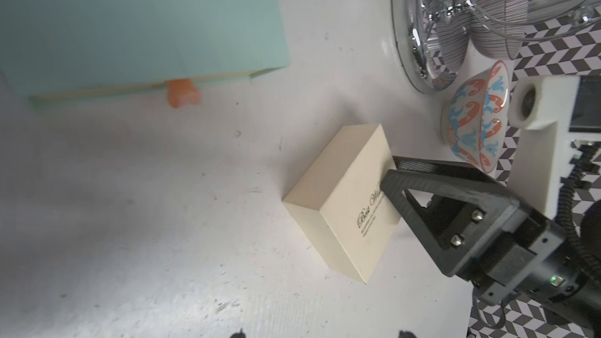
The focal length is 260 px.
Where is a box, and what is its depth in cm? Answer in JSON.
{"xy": [337, 203], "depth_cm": 16.5}
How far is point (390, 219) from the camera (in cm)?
20.9
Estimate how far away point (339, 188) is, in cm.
16.5
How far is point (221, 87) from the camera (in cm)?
14.1
